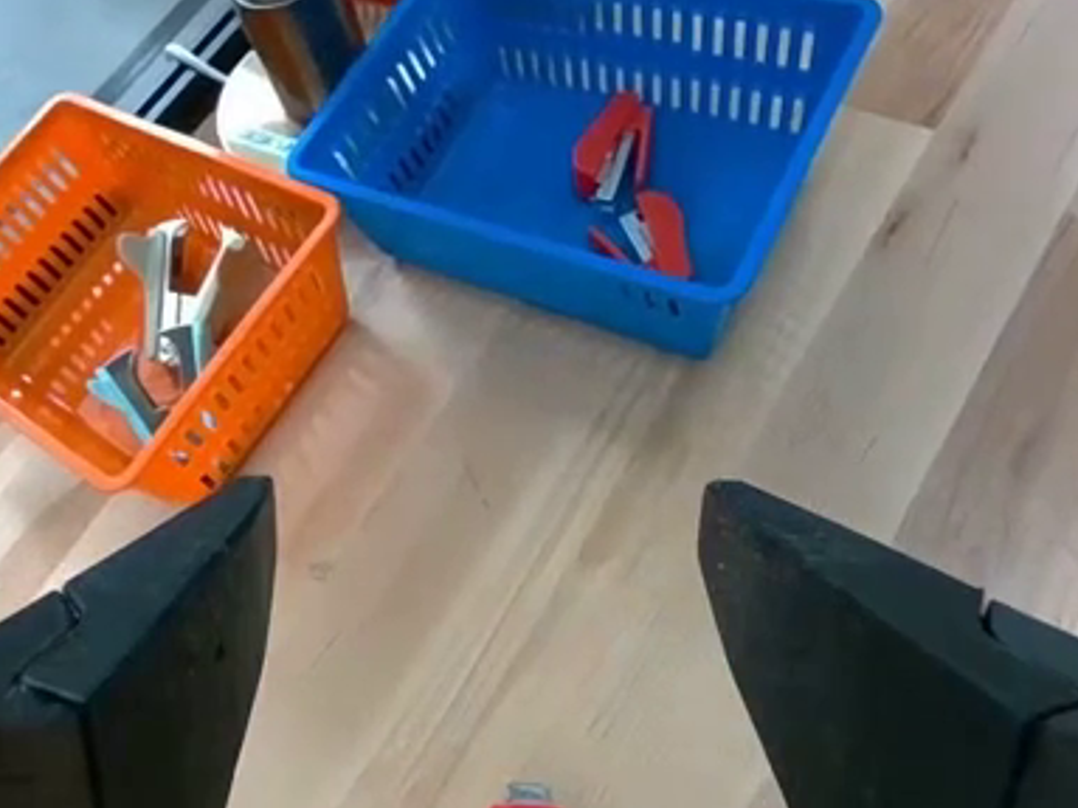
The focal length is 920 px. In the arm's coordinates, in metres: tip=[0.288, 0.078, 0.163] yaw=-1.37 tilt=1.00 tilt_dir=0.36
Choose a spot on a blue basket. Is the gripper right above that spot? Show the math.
Blue basket: at (738, 35)
Where the gripper would land: (598, 804)
Offset right in the picture ~ 0.074 m
Offset up in the picture ~ 0.210 m
Picture right, in the arm's axes = (cos(yaw), sin(yaw)) = (cos(-1.37), sin(-1.37)) = (0.199, -0.980)
Picture up, in the arm's axes = (-sin(yaw), cos(yaw)) = (0.980, 0.199)
Move = offset right * picture right + offset up * picture up = 0.074 * (0.199, -0.980) + 0.210 * (0.980, 0.199) = (0.221, -0.031) m
New position = tip + move = (0.288, 0.078) + (0.221, -0.031) = (0.509, 0.047) m
Length of the move = sqrt(0.221**2 + (-0.031)**2) = 0.223 m
Lined up (within 0.02 m)? 0.223 >= 0.02, so no
